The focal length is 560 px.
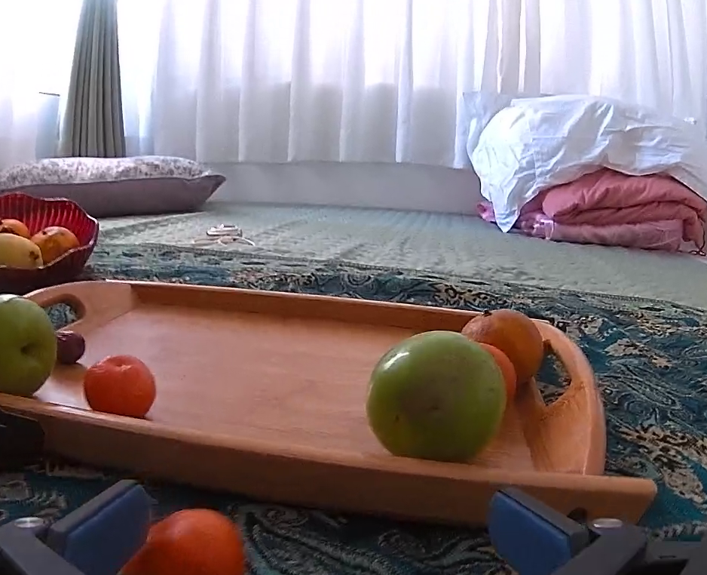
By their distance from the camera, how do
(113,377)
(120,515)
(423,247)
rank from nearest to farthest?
(120,515) → (113,377) → (423,247)

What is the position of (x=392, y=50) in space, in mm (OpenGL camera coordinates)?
(129, 755, -1682)

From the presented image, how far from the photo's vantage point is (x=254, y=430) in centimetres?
25.8

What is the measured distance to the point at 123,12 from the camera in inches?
68.77

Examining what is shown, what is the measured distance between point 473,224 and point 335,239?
62.9 cm

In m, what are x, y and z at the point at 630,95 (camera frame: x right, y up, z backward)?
(0.896, 0.641, -1.597)

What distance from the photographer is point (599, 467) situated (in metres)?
0.205

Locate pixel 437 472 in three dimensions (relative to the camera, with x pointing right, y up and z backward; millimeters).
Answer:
(32, -67, -198)

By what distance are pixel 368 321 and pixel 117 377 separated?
0.232 meters

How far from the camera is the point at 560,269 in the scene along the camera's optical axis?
88.8 cm

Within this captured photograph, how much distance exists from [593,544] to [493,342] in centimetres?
22.8

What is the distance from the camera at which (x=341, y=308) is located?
0.444 metres

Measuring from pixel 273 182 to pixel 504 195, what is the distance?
2.583 ft

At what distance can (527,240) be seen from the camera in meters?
1.288

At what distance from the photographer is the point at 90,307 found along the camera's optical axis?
40.1cm

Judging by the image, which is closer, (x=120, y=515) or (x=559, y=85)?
(x=120, y=515)

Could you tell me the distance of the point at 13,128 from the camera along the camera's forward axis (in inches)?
57.91

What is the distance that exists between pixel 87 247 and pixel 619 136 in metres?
1.295

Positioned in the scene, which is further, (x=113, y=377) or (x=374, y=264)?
(x=374, y=264)

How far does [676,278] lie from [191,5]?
169.4cm

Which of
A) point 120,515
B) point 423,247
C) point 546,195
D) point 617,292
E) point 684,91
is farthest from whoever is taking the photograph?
point 684,91

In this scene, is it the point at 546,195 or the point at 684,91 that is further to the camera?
the point at 684,91

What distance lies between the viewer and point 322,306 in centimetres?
44.7
